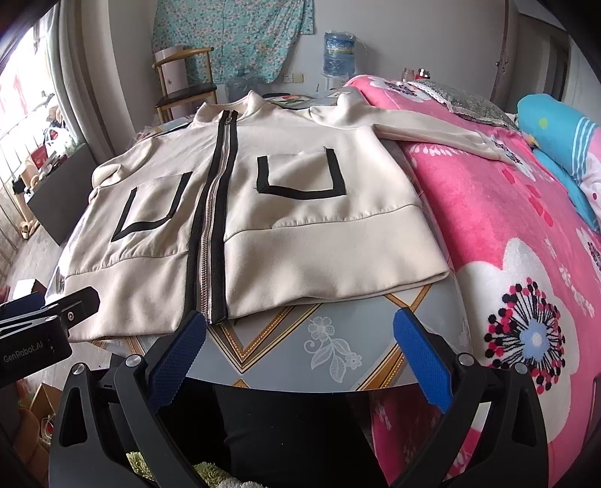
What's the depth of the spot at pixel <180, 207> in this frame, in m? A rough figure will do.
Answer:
0.27 meters
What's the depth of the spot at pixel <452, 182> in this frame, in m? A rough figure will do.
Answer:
0.28 meters
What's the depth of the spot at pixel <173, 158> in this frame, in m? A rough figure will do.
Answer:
0.38 meters
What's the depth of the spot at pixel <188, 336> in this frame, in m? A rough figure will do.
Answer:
0.09 meters
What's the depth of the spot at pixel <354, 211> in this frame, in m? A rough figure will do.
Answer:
0.26 meters
